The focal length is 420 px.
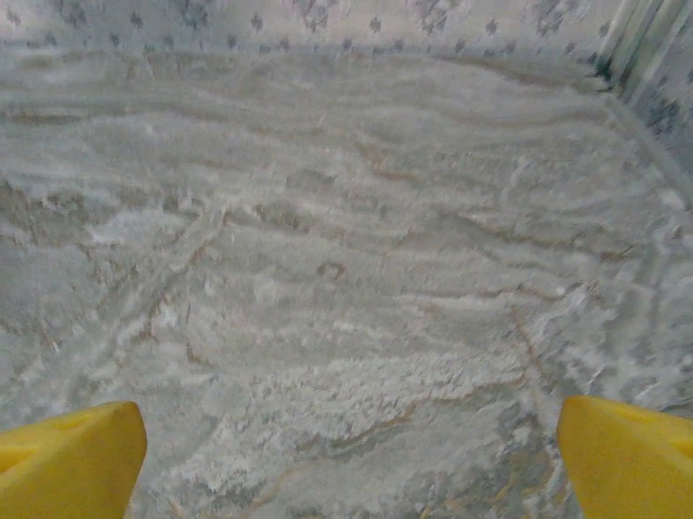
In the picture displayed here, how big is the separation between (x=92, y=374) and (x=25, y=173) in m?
0.171

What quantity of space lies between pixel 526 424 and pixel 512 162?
188mm

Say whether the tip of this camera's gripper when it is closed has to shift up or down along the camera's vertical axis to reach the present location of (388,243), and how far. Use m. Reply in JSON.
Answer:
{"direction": "up", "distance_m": 0.045}

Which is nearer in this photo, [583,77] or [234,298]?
[234,298]

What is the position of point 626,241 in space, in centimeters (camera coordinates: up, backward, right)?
(1.1, -25.3, 16.8)

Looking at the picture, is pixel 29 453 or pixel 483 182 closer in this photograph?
pixel 29 453

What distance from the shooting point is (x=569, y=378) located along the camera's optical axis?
0.642 ft

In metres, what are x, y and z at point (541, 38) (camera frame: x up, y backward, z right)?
(0.223, -0.420, 0.195)

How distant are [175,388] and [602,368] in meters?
0.198

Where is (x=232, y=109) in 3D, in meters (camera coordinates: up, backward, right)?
(0.119, -0.334, -0.092)

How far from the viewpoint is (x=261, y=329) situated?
0.683 feet

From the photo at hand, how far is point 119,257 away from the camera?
0.768 feet

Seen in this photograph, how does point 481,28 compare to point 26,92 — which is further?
point 481,28

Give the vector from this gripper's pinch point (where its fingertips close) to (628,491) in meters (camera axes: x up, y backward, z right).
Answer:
(-0.005, 0.020, 0.048)

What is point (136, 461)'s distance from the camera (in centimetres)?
9.2

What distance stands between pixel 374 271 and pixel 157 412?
0.125 metres

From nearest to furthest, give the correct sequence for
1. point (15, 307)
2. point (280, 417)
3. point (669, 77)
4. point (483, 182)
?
point (280, 417) → point (15, 307) → point (483, 182) → point (669, 77)

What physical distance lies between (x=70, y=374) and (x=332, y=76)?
0.305m

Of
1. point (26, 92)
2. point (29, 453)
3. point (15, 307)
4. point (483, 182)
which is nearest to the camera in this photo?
point (29, 453)

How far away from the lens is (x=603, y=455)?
7.9cm

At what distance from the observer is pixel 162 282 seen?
22.4 cm

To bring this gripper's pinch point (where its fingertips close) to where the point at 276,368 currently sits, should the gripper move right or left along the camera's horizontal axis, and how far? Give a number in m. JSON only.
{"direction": "left", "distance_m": 0.034}

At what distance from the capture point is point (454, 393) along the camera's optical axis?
190 millimetres

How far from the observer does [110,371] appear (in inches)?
7.55

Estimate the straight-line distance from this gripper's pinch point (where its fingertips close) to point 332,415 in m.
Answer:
0.094

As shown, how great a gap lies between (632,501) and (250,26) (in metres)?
0.447

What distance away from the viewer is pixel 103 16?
1.280ft
